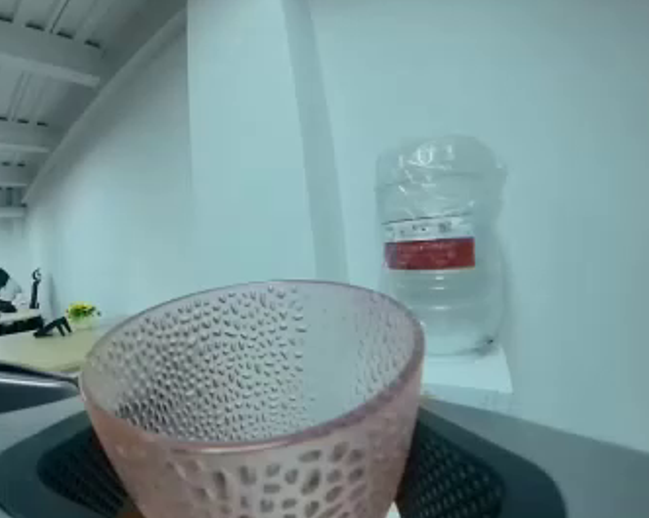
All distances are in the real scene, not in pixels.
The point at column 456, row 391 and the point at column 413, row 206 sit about 0.371 metres from each other.
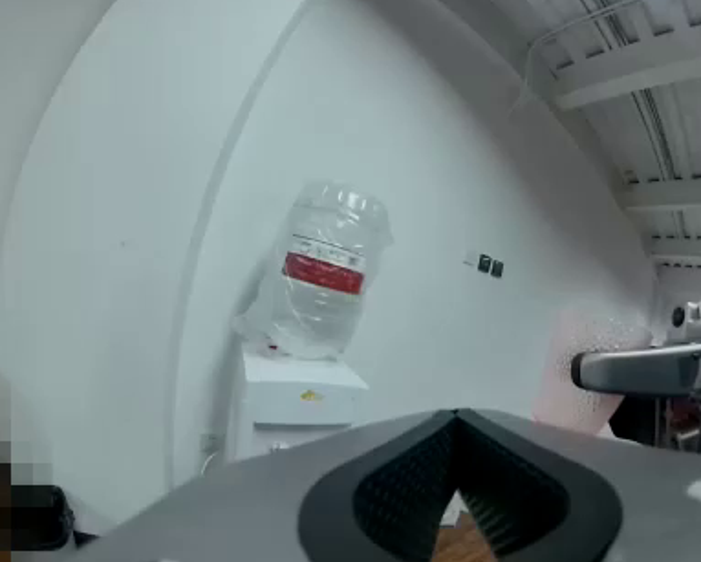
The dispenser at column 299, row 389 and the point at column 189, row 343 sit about 0.487 metres from each other.
